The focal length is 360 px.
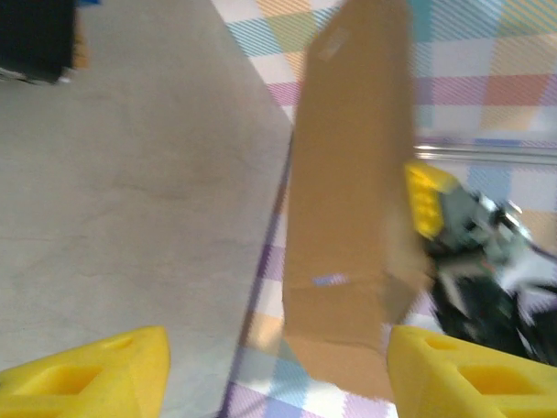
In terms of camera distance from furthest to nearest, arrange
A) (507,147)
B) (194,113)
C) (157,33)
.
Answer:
(507,147) > (194,113) > (157,33)

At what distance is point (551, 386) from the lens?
62 millimetres

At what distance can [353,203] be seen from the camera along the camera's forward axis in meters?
0.297

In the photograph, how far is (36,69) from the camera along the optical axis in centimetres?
31.0

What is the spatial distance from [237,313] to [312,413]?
0.898 feet

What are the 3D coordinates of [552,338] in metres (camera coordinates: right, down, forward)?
(0.206, 0.098, 0.269)

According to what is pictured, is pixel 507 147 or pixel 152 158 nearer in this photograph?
pixel 152 158

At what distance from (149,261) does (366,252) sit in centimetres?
38.1

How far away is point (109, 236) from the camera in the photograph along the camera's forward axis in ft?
1.559

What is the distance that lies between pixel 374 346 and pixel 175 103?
0.455 m

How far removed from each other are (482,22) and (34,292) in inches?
26.74

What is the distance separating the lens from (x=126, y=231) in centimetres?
50.0

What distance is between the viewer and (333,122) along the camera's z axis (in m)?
0.338

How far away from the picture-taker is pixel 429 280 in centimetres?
29.9

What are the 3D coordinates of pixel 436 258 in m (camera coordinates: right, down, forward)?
(0.126, 0.039, 0.287)

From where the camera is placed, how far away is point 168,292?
59.3 cm

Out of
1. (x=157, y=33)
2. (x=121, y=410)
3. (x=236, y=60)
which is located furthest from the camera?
(x=236, y=60)

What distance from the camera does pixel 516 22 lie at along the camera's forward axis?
1.635ft

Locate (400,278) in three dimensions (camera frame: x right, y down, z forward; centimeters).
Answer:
(9.3, 5.3, 27.5)

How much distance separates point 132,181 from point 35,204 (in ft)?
0.439

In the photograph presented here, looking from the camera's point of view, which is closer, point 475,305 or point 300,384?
point 475,305

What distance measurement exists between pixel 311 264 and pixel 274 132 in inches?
23.32

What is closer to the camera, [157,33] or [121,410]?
[121,410]
